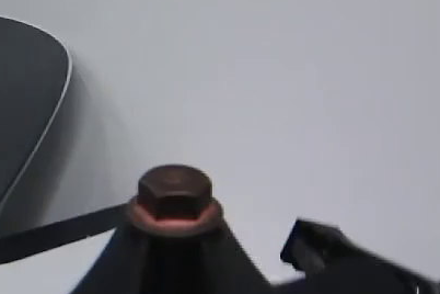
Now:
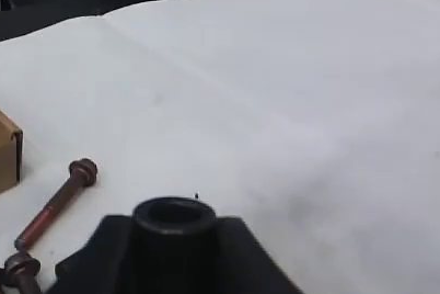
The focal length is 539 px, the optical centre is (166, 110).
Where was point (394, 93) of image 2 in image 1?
out of view
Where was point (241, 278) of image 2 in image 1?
on the gripper
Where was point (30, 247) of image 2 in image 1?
out of view
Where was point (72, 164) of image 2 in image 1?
out of view
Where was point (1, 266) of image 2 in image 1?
out of view
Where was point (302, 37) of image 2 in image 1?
out of view
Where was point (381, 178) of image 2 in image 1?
out of view
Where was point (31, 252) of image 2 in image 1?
out of view
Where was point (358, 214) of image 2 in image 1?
out of view
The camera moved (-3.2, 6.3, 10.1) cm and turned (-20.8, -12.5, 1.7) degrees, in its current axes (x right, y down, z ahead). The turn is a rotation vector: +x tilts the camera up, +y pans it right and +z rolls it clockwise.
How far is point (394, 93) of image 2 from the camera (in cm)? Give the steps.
Match in image 1: out of view, so can't triangulate
Estimated depth ≈ 50.1 cm
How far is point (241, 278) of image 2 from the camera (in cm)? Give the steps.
Match in image 1: it moves with the camera, so can't triangulate
Estimated depth ≈ 8.9 cm
